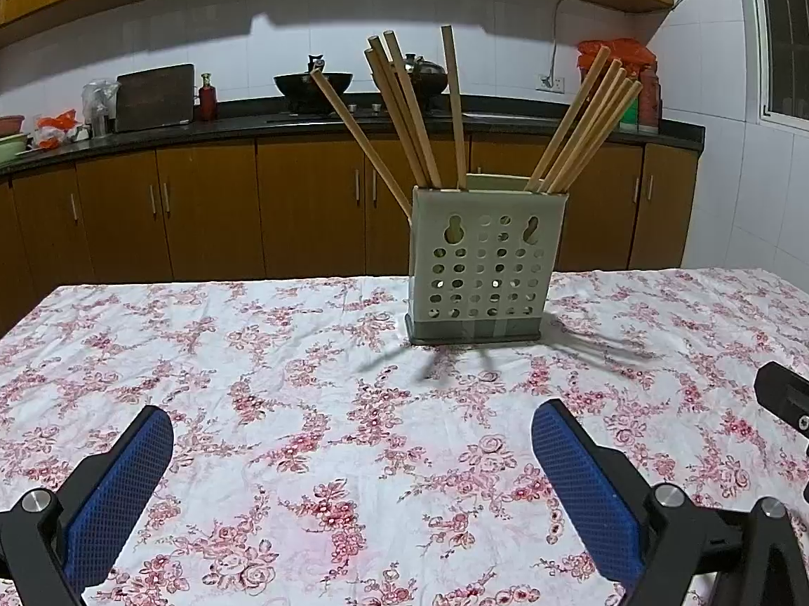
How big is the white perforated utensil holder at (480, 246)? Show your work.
Physical size ≈ 15.2 cm
Edges: (482, 342), (490, 175)
Apparent size = √((490 − 482)² + (342 − 175)²) = 167 px
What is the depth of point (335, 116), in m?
1.479
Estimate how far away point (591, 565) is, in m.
0.166
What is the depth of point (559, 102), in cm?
187.2
